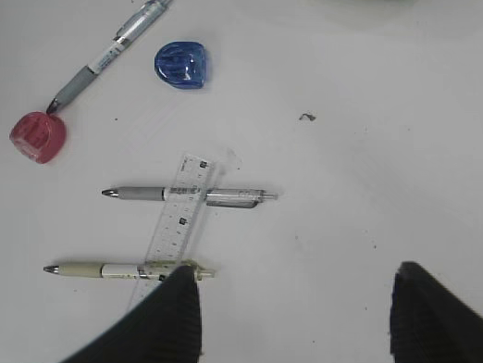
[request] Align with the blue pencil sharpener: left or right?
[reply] Left.
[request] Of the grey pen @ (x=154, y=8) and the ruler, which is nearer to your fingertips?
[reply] The ruler.
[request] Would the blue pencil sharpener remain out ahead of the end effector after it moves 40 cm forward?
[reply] No.
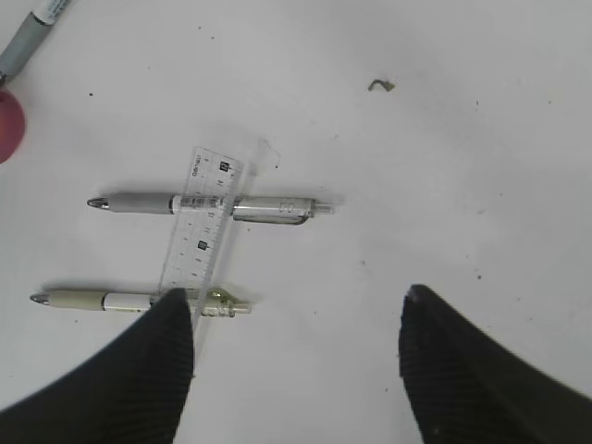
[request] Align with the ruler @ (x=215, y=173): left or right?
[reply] Left.
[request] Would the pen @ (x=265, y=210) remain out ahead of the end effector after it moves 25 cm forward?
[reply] No.
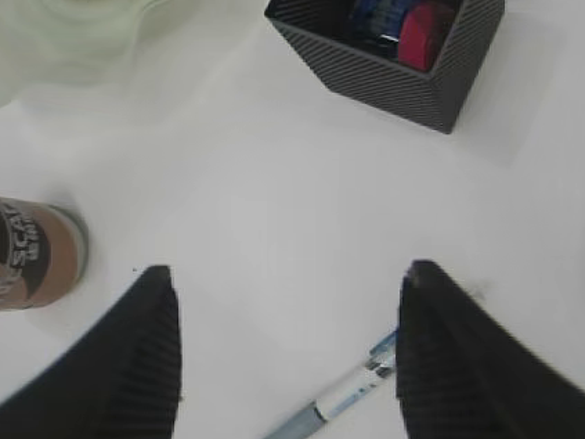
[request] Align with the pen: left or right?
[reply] Right.
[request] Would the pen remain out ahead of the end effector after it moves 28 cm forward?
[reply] No.
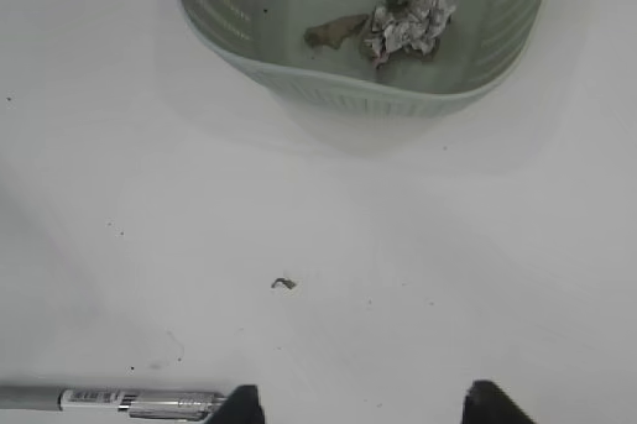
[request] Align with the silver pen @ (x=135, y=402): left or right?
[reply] Left.
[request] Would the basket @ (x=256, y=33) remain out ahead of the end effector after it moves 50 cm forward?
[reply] No.
